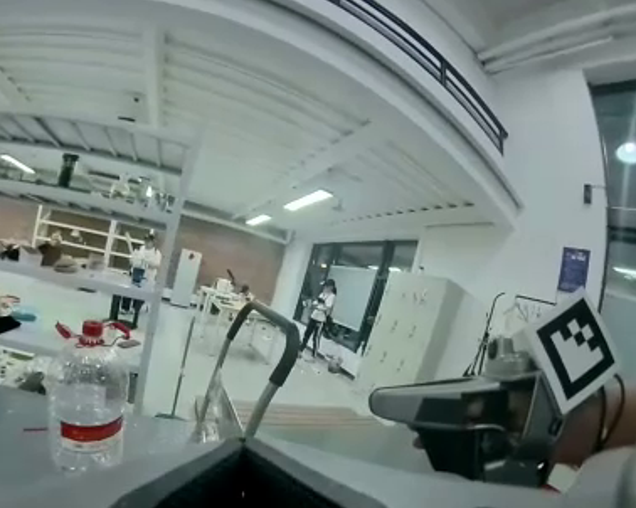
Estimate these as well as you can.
The range from the camera to the spot at pixel (259, 180) is 4.20 metres.
From the jug at pixel (90, 402) to the spot at pixel (259, 180) it is 4.14 metres.
As for the jug at pixel (90, 402) and the spot at pixel (409, 389), the farther away is the jug at pixel (90, 402).
Of the spot at pixel (229, 116) and the spot at pixel (313, 285), the camera is closer to the spot at pixel (229, 116).
The estimated depth of the spot at pixel (130, 158) from the camera is 1.48 metres.
The spot at pixel (293, 248) is at a depth of 6.11 metres.
From the lens, the spot at pixel (78, 120) is about 0.90 metres away.
